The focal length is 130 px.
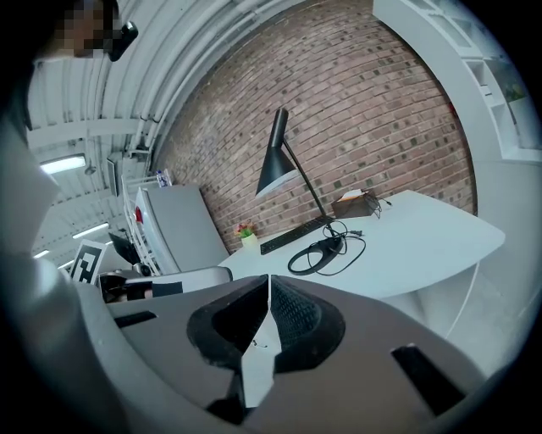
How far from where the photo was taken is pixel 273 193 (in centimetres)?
90.0

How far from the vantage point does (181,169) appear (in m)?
1.330

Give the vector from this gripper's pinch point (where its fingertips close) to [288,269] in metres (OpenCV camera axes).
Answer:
(0.061, 0.127, 0.300)

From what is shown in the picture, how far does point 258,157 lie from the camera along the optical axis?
86.4 cm

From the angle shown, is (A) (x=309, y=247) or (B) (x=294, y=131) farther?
(B) (x=294, y=131)

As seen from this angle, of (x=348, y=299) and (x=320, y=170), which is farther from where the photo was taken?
(x=320, y=170)

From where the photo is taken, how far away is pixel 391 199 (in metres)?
0.511

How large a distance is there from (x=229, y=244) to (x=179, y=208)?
59.3 centimetres

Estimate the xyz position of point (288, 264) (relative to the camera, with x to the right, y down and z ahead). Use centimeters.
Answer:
(5.7, 17.5, 43.1)

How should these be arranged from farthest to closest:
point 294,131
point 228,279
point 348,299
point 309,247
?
point 294,131, point 309,247, point 228,279, point 348,299

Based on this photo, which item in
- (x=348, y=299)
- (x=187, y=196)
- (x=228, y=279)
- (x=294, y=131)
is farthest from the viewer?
(x=187, y=196)

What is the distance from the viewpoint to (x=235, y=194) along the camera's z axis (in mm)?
1050

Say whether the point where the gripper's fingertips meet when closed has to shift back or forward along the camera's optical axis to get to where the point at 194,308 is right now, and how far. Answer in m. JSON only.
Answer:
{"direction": "back", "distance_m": 0.054}

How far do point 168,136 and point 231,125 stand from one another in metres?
1.271

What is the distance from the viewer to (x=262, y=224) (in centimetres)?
101.6

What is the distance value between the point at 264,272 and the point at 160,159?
7.638 feet

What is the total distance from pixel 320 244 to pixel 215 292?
44.2 cm

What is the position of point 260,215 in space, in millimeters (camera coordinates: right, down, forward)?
(-92, 5, 1000)

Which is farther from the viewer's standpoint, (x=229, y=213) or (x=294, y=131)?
(x=229, y=213)

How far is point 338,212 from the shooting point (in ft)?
2.063

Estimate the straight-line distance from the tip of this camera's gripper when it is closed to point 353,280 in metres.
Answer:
0.257

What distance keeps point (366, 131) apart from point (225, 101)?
1.077 meters

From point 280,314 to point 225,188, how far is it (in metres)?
1.122

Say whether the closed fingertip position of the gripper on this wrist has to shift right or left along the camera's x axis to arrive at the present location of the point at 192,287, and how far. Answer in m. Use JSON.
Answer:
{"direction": "left", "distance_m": 0.062}

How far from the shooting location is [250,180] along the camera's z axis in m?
0.950

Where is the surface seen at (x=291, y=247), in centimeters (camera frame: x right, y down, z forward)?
(9.3, 15.2, 59.5)

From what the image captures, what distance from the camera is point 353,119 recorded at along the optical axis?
54.4cm
